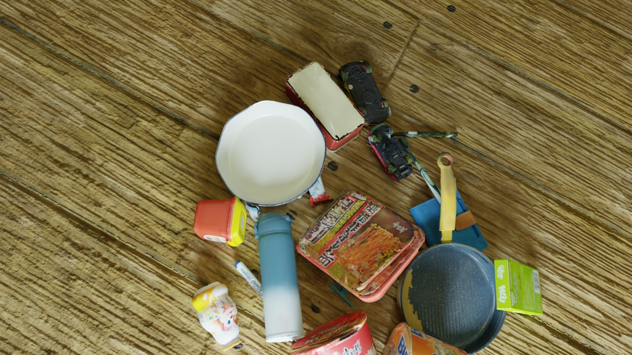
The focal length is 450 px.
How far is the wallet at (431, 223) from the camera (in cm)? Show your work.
Edge pixels: (457, 191), (487, 247)
Physical size across the view ≈ 12.3 cm
Size in the image = √((487 − 457)² + (247 − 191)²) = 64 px
Distance = focal length × physical size / size in the image = 450 × 12.3 / 64 = 86.5 cm
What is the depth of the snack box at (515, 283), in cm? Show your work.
Edge pixels: (517, 262), (517, 313)
Physical size across the view ≈ 9.2 cm
Size in the image = 313 − 262 = 51 px
Distance = focal length × physical size / size in the image = 450 × 9.2 / 51 = 81.2 cm
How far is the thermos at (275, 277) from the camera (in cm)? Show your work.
Edge pixels: (271, 212), (285, 342)
Physical size across the view ≈ 22.6 cm
Size in the image = √((285 − 271)² + (342 − 212)²) = 131 px
Distance = focal length × physical size / size in the image = 450 × 22.6 / 131 = 77.6 cm
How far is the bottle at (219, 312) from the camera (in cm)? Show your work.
Edge pixels: (204, 286), (232, 347)
Physical size across the view ≈ 11.3 cm
Size in the image = √((232 − 204)² + (347 − 286)²) = 67 px
Distance = focal length × physical size / size in the image = 450 × 11.3 / 67 = 75.9 cm
